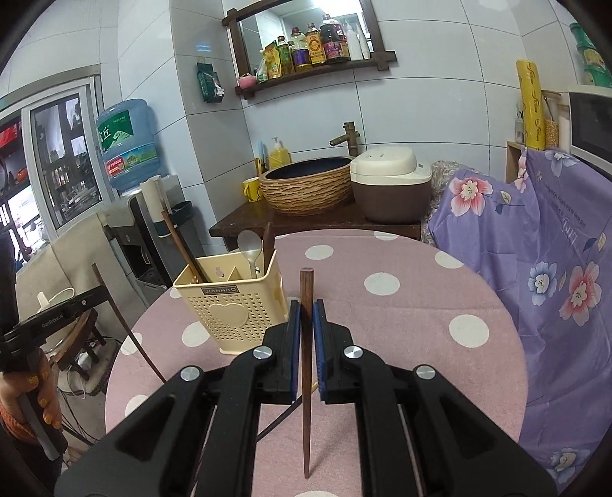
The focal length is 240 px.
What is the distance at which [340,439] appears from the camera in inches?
8.08

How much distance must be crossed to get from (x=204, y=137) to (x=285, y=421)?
1.012 meters

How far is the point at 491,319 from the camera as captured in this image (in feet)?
0.936

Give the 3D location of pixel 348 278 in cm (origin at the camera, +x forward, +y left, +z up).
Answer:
(47.3, -8.8, -6.5)

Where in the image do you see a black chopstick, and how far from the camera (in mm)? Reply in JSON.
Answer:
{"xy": [283, 416], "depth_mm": 243}

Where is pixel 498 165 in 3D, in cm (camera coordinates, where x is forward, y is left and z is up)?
(76.3, -88.7, 37.6)

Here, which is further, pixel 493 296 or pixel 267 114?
pixel 267 114

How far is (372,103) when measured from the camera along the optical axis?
0.858 m

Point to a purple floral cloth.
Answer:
[554,267]

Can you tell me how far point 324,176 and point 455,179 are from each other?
408 millimetres

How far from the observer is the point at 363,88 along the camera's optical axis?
834mm

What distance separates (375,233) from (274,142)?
78.1 centimetres

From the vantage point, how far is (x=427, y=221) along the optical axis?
61.5cm

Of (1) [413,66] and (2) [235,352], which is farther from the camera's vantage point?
(1) [413,66]

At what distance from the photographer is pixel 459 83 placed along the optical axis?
2.147 ft

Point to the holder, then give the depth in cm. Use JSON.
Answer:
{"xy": [229, 306], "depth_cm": 28.8}

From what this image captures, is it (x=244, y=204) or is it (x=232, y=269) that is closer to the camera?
(x=232, y=269)

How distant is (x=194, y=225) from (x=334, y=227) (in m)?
0.701

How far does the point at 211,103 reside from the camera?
33.61 inches

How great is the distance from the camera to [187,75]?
0.694m
